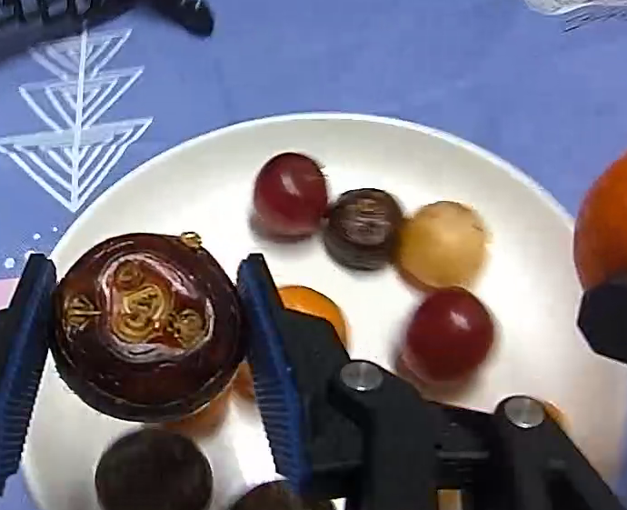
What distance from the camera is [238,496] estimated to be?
0.18 m

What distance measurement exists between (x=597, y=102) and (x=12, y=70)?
442mm

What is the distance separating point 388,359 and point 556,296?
0.09 metres

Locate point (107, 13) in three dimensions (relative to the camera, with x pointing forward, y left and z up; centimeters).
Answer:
(41.0, 16.7, 20.0)

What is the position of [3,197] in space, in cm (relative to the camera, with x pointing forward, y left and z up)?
(28.3, 17.6, 2.9)

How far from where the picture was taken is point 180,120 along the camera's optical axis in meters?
0.34

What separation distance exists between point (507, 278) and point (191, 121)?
21.1 centimetres

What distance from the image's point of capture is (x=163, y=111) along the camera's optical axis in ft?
1.12

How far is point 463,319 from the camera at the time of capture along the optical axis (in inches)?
8.37

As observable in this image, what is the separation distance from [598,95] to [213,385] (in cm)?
37.3

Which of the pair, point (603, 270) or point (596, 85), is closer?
point (603, 270)

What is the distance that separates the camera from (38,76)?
0.36 metres

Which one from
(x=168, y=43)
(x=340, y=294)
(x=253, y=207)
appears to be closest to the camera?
(x=340, y=294)

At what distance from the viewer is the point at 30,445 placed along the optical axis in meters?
0.17

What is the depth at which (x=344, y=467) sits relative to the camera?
76mm

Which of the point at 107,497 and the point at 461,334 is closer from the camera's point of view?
the point at 107,497

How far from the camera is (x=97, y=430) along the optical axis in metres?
0.20

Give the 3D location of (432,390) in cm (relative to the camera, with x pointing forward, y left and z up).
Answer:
(23.2, -5.3, -5.8)

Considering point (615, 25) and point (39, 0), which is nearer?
point (39, 0)

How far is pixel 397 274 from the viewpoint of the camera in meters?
0.27

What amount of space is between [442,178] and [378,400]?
22.2 centimetres

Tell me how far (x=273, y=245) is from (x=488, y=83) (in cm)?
20.4

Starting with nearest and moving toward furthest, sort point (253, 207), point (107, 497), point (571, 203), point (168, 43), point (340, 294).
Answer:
1. point (107, 497)
2. point (340, 294)
3. point (253, 207)
4. point (571, 203)
5. point (168, 43)
